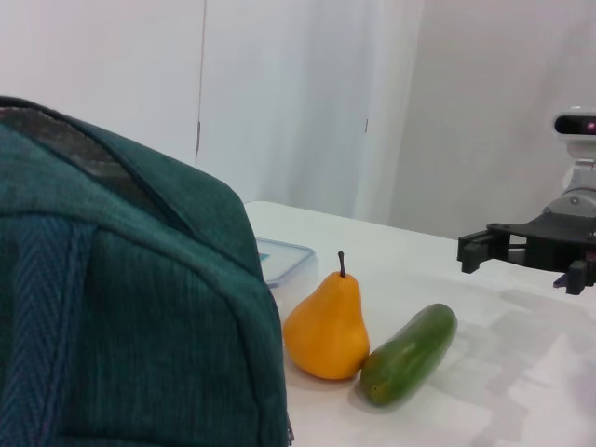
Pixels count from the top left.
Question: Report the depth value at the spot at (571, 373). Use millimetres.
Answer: 478 mm or so.

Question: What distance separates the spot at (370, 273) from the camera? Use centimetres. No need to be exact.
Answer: Somewhere near 68 cm.

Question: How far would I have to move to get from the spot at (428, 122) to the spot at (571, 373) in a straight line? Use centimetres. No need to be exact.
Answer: Somewhere around 115 cm.

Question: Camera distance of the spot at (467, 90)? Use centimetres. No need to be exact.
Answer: Its depth is about 150 cm.

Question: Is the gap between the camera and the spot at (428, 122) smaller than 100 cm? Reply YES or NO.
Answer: NO

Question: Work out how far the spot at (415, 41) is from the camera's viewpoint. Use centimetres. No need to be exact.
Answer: The spot at (415, 41) sits about 153 cm away.

